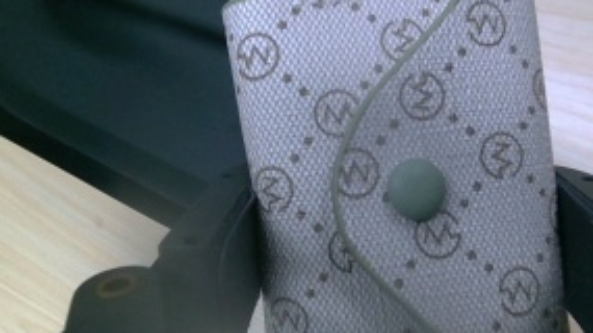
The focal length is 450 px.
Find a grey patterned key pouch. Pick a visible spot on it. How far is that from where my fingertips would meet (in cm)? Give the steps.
Where the fingertips would meet: at (399, 192), depth ≈ 11.2 cm
Grey patterned key pouch: at (388, 71), depth ≈ 7.8 cm
Forward = object depth - fingertip depth = 7.8 - 11.2 = -3.4 cm
Right of the fingertips ≈ -0.5 cm
Down from the fingertips ≈ -2.3 cm
Straight-line distance = √(forward² + right² + down²) = √((-3.4)² + (-0.5)² + (-2.3)²) = 4.1 cm
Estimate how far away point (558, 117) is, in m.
0.191
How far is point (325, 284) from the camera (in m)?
0.080
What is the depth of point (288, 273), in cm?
8.1
